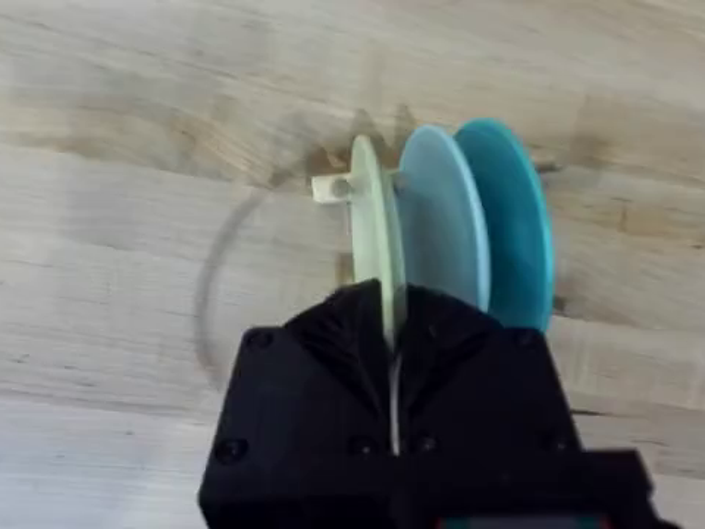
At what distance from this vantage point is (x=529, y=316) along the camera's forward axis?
0.211 m

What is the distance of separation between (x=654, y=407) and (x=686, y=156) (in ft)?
0.517

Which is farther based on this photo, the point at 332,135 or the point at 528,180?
the point at 332,135

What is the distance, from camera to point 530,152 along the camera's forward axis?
0.307 meters

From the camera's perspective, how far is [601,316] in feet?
1.051

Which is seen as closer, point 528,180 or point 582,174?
point 528,180

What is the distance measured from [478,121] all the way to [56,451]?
285 mm

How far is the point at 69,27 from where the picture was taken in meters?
0.286

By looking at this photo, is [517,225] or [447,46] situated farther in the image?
[447,46]

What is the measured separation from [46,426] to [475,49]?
1.043 ft

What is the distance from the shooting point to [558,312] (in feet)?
1.044

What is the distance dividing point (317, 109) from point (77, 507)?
0.261 metres

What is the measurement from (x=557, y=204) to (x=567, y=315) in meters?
0.067

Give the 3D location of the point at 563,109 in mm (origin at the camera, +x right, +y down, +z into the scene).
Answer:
(123, -91, 305)

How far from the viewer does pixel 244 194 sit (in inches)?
11.82

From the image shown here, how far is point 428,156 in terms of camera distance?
0.226 meters

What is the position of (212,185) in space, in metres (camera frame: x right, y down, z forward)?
(-0.076, -0.043, 0.299)

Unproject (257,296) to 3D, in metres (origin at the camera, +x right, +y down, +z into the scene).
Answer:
(-0.053, 0.018, 0.307)

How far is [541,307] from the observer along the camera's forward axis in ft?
0.671

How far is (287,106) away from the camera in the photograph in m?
0.296

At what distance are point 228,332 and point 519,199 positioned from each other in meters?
0.182
